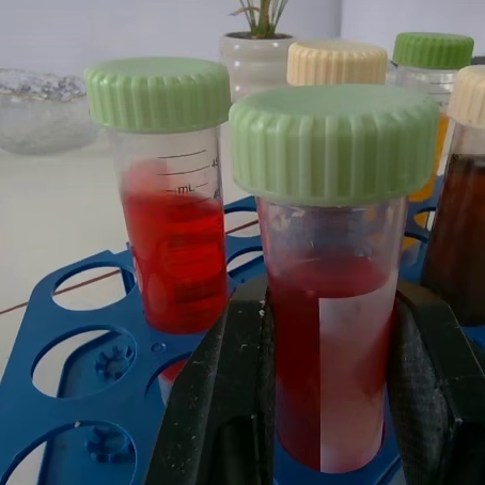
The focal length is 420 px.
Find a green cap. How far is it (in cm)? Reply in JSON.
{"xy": [150, 95], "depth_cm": 10.2}
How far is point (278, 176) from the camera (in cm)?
6.3
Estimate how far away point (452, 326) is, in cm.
7.2
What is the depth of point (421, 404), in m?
0.068
